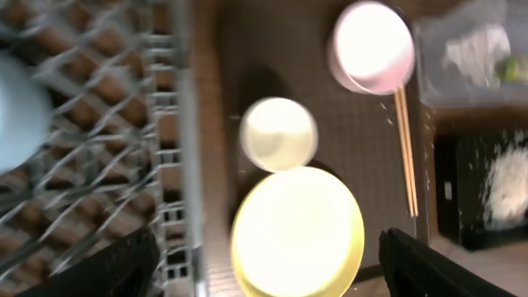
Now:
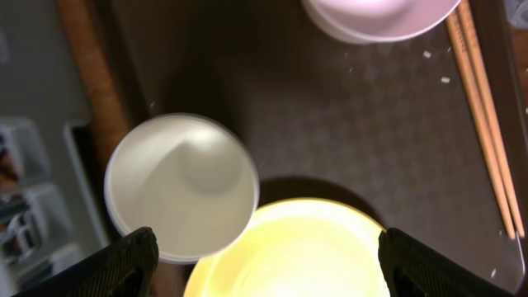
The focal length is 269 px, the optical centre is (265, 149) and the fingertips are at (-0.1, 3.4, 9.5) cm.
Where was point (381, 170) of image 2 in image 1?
[352, 165]
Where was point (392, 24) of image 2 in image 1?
[370, 85]
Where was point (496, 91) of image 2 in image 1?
[412, 133]
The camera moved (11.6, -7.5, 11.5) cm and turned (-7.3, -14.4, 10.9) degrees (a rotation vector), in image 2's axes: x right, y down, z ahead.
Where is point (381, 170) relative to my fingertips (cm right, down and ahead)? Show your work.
Same point in image 1: (352, 165)
Lens distortion: small
With the camera's turn undone = (352, 165) rotated by (7.3, 14.4, -10.9) degrees = (434, 105)
Disparity in y = 105 - 170 = -65 px
Pixels from centre = 105 - 149 = -44 px
Depth = (focal length × move down - pixels from centre × move ahead) / disparity = (269 × (-7.5) - (-44) × 11.5) / (-65) = (-2017.5 - (-506)) / (-65) = -1511.5 / (-65) = 23.3 cm
Right of the camera = (x - centre x) × depth / focal length = (381 - 265) × 23.3 / 269 = 10.0 cm
Down from the camera = (y - centre y) × depth / focal length = (170 - 149) × 23.3 / 269 = 1.8 cm
From the fingertips = (right, down, depth) - fingertips = (10.0, 1.8, 23.3) - (-0.1, 3.4, 9.5) = (10.1, -1.6, 13.8) cm
Would closing now pinch that exact spot? no
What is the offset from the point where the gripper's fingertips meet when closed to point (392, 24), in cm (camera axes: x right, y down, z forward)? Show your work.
Same point in image 1: (370, 85)
Lens distortion: small
With the camera's turn undone = (370, 85) rotated by (7.3, 14.4, -10.9) degrees = (444, 5)
Disparity in x = 444 - 392 = 52 px
Pixels from centre = 444 - 265 = 179 px
Depth = (focal length × move right - pixels from centre × move ahead) / disparity = (269 × 11.6 - 179 × 11.5) / 52 = (3120.4 - 2058.5) / 52 = 1061.9 / 52 = 20.4 cm
Right of the camera = (x - centre x) × depth / focal length = (392 - 265) × 20.4 / 269 = 9.6 cm
Down from the camera = (y - centre y) × depth / focal length = (24 - 149) × 20.4 / 269 = -9.5 cm
From the fingertips = (right, down, depth) - fingertips = (9.6, -9.5, 20.4) - (-0.1, 3.4, 9.5) = (9.7, -12.9, 10.9) cm
Would closing now pinch that exact spot? no
